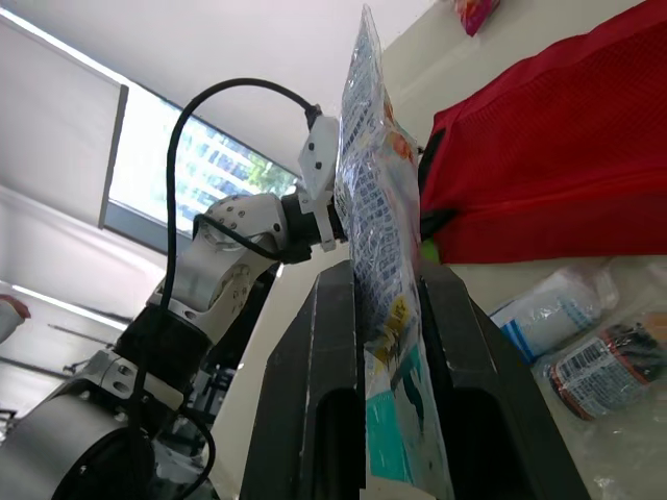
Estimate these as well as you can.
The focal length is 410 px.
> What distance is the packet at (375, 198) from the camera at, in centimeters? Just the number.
7.5
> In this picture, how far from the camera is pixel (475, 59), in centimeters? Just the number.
43.7
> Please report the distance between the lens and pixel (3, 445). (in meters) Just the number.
0.229
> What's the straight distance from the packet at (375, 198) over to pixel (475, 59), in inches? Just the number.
17.2
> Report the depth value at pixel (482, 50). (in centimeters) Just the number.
43.6
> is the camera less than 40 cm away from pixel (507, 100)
Yes
